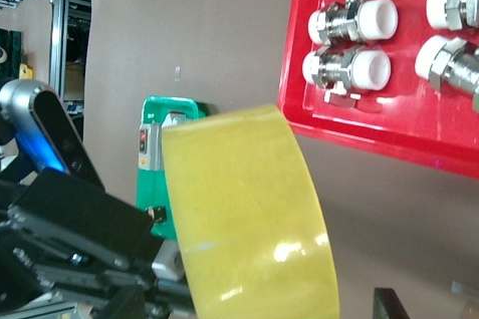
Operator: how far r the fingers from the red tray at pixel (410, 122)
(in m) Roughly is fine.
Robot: approximately 0.30 m
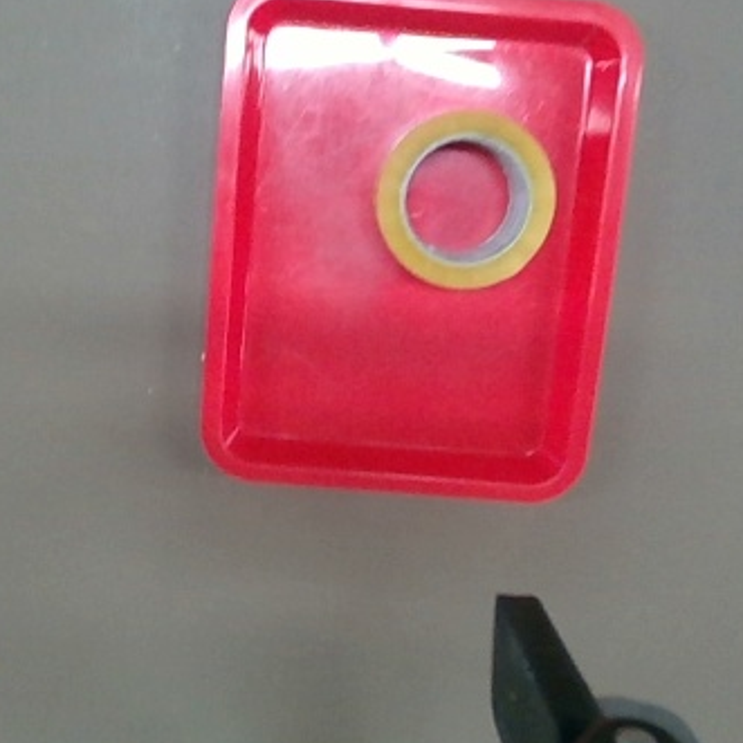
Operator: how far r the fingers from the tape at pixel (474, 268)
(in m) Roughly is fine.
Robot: approximately 0.41 m
